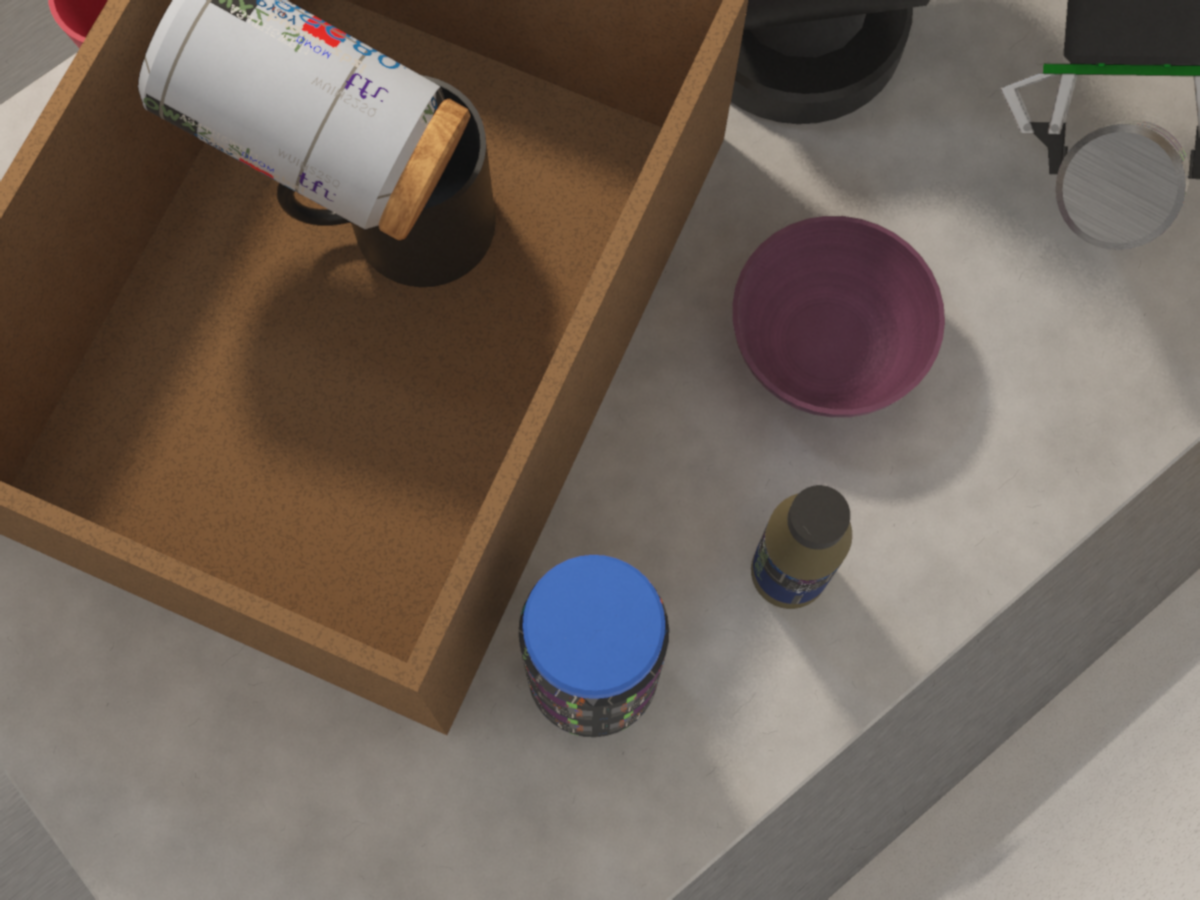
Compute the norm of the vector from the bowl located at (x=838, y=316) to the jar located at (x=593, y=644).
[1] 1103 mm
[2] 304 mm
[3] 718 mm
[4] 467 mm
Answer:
2
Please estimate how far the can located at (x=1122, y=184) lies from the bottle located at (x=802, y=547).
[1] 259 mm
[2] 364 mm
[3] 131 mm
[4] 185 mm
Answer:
1
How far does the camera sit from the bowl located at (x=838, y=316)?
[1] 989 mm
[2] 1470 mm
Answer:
1
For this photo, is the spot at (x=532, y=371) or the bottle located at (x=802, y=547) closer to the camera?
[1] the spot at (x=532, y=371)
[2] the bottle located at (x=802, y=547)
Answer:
2
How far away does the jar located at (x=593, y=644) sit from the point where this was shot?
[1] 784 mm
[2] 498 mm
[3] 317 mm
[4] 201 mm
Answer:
1
